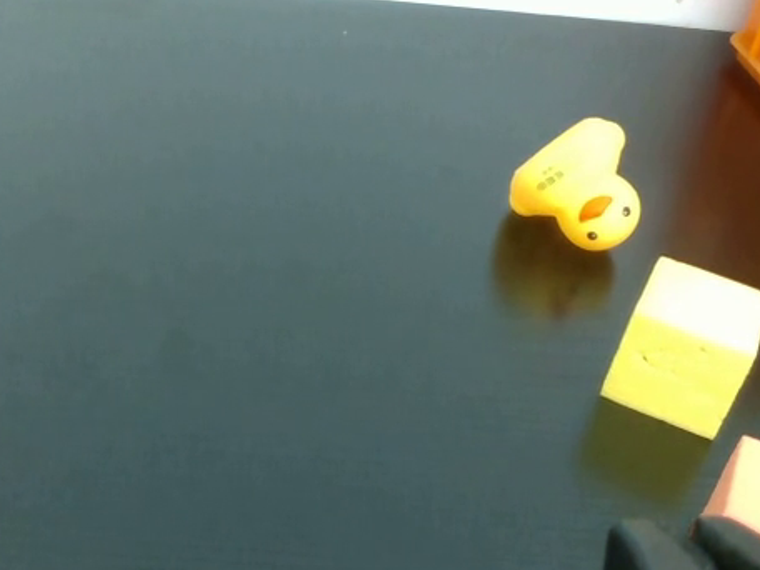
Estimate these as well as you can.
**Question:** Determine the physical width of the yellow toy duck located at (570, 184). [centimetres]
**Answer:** Somewhere near 4.3 cm.

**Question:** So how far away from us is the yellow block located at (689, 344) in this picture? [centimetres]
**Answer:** Estimated at 31.5 cm.

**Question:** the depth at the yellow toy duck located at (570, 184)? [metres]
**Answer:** Somewhere near 0.389 m.

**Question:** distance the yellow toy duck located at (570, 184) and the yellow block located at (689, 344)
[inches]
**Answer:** 3.8 in or so.

